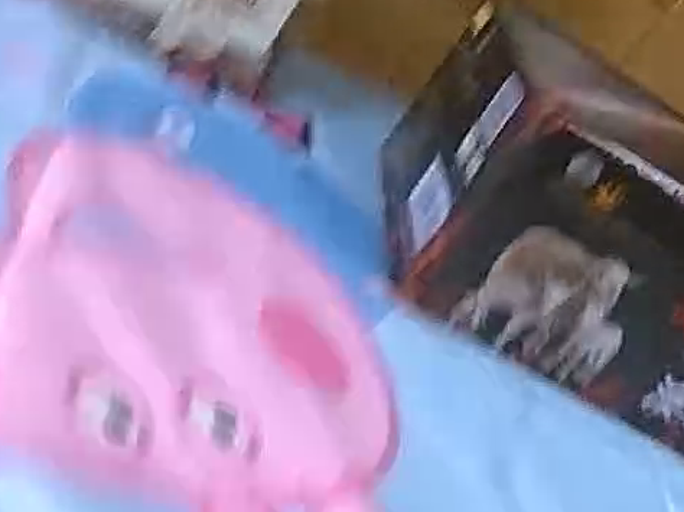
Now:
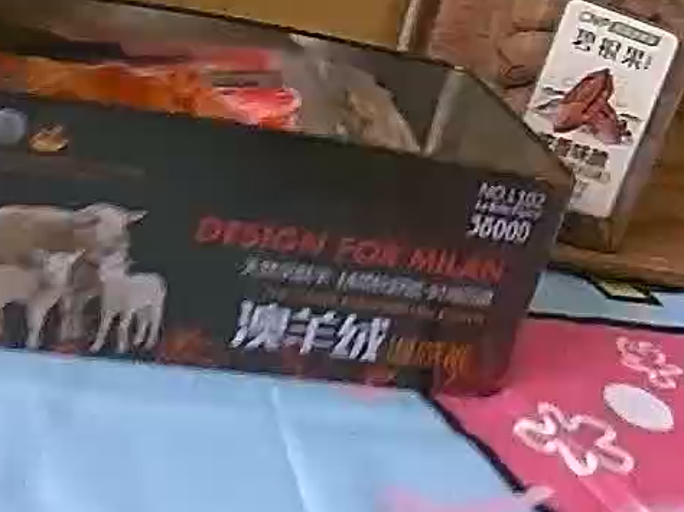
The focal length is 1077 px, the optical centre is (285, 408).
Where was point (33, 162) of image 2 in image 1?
[586, 205]
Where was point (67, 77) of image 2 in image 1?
hidden
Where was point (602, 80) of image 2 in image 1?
out of view
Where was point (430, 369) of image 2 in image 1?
out of view
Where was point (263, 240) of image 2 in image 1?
out of view
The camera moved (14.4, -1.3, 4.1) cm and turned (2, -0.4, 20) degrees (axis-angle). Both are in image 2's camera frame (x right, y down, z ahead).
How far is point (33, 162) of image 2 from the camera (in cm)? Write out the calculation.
In image 1: (586, 205)
Lens distortion: too large to triangulate
Depth by eye ≈ 29.0 cm
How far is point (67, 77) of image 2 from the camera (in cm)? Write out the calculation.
In image 1: hidden, so can't triangulate
Depth by eye ≈ 39.1 cm
